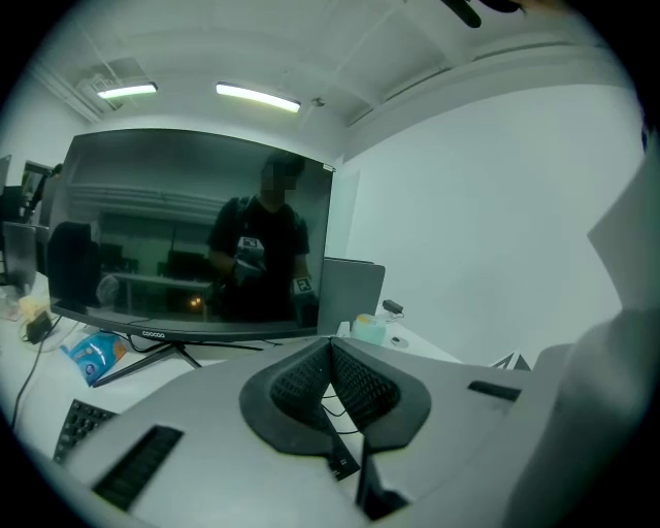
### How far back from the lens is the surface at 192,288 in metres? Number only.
0.21

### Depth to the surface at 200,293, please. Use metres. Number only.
0.22

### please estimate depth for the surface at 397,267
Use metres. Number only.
1.72

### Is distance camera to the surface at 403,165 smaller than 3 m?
yes

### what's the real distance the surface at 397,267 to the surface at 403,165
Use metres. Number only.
1.30

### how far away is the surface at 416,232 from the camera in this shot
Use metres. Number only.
1.54

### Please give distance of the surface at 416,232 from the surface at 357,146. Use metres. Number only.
2.74

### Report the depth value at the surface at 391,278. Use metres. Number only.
1.78

